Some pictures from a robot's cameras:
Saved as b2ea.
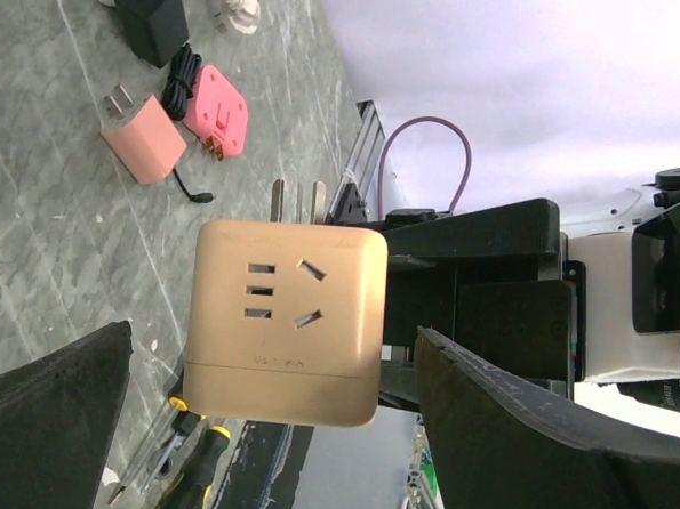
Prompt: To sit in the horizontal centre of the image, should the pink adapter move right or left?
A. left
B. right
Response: B.

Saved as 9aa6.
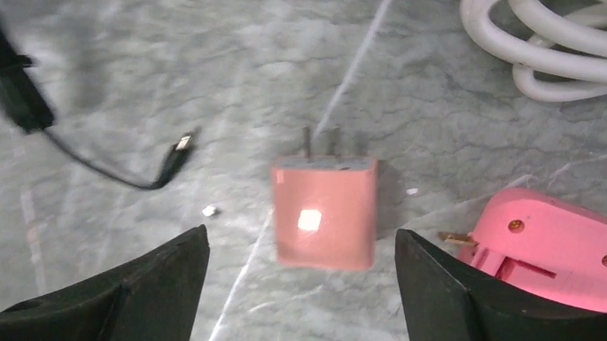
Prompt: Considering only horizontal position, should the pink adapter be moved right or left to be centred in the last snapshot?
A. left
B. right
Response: A.

